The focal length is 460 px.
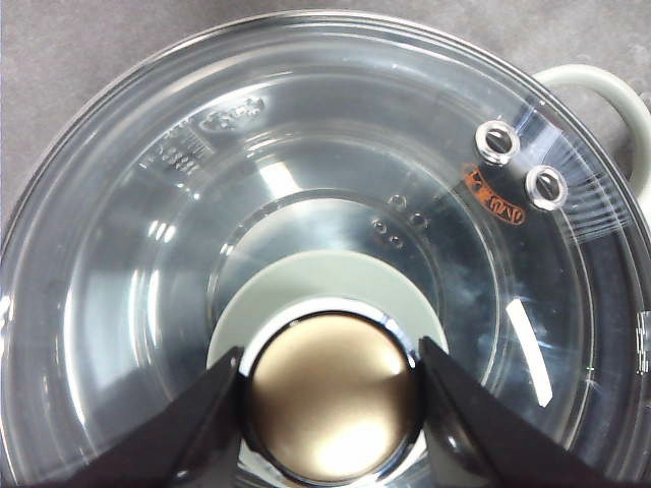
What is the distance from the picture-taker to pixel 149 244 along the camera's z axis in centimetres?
22.0

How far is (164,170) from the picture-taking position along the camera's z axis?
7.71 inches

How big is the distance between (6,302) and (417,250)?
0.198 metres

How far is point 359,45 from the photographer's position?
168mm

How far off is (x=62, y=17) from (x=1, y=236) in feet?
0.702

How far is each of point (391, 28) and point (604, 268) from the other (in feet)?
0.403

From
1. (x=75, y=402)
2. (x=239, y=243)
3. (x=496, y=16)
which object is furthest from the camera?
(x=496, y=16)

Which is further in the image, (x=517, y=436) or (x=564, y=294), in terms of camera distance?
(x=564, y=294)

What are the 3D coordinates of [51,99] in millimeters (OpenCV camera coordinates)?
(-186, -94, 301)

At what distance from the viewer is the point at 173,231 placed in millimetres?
230

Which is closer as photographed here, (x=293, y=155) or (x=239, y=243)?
(x=293, y=155)

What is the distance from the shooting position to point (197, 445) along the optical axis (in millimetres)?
84

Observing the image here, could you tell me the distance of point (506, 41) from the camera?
311 millimetres

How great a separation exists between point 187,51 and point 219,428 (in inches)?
5.08

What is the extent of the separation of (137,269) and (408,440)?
16.2cm

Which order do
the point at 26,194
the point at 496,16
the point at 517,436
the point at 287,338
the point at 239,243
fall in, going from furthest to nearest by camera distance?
the point at 496,16 > the point at 239,243 > the point at 26,194 > the point at 287,338 > the point at 517,436

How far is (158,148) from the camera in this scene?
185 mm

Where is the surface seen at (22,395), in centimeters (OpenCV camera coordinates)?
(-11.4, 5.5, 16.7)

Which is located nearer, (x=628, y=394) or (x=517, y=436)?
(x=517, y=436)

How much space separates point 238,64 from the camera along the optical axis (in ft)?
0.563

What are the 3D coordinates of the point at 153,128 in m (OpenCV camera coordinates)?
(-0.071, -0.044, 0.177)

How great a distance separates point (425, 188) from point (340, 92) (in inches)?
3.30

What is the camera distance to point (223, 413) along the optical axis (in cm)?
9.6
